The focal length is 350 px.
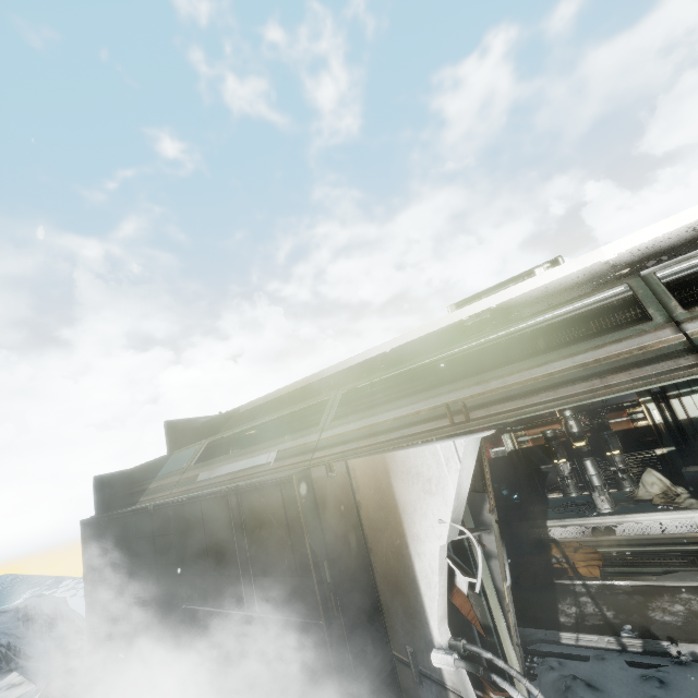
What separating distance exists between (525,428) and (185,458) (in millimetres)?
9004

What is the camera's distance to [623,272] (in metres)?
4.23

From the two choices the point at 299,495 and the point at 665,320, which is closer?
the point at 665,320

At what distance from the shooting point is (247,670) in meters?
4.23

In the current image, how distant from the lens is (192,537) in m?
5.09

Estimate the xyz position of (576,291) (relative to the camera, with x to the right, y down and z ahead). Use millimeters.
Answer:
(2879, -725, 4418)

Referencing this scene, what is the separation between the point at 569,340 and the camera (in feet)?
23.5

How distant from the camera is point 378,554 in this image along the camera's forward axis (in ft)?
9.77

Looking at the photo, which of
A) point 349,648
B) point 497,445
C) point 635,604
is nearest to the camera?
point 349,648

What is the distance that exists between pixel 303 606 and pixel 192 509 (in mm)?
2323

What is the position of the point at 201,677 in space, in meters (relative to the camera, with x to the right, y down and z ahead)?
(-2.03, 4.52, 4.80)

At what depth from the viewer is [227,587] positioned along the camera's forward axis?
4539mm

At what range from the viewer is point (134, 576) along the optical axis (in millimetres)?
6145

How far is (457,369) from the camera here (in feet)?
27.3

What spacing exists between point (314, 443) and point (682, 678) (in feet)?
15.4

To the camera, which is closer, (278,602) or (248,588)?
(278,602)

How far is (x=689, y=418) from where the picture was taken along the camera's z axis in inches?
317

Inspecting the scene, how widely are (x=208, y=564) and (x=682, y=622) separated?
6337mm

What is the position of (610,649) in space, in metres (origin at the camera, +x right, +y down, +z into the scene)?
(3.32, 3.81, 4.43)

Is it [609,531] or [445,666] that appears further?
[609,531]

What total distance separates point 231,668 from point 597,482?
7.86m

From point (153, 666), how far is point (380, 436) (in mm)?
5749

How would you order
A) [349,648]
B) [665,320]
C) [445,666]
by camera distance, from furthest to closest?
1. [349,648]
2. [665,320]
3. [445,666]
